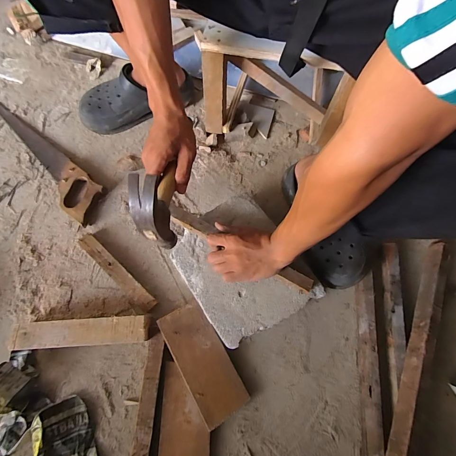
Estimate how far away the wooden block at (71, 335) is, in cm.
50.8
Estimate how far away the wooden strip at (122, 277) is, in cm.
55.6
